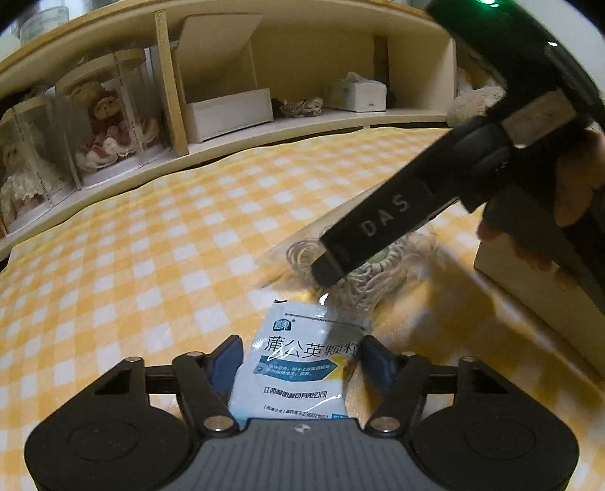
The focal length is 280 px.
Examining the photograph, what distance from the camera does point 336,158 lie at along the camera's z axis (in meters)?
0.37

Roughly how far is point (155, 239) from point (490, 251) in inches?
11.74

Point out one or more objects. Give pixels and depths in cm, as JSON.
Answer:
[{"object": "bag", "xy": [371, 275], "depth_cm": 17.2}, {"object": "white open box", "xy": [230, 113], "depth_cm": 45.0}, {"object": "yellow checked cloth", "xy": [151, 246], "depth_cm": 23.7}, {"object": "tissue box", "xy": [357, 94], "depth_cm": 53.6}, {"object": "wooden shelf", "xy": [302, 125], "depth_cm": 45.8}, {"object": "cardboard box", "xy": [521, 272], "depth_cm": 16.9}]

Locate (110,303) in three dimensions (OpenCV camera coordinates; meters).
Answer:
(-0.148, 0.021, 0.182)

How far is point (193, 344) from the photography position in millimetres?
160

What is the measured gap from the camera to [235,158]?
38.0 centimetres

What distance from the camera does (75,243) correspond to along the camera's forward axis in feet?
0.83

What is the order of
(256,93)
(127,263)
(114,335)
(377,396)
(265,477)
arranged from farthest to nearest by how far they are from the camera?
(256,93) > (127,263) > (114,335) > (377,396) > (265,477)

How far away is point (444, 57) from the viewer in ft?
1.70

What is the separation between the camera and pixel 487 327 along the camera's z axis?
0.546 feet

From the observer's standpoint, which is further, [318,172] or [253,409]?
[318,172]

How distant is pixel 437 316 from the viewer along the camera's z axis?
0.18 m

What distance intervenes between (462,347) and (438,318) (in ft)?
0.09

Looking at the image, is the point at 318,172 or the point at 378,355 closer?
the point at 378,355

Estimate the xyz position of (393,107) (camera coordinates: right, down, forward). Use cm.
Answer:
(26.1, -48.4, 67.5)

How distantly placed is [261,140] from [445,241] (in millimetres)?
336

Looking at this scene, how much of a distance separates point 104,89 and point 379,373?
0.56 m

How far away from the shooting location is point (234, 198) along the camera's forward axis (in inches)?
11.69
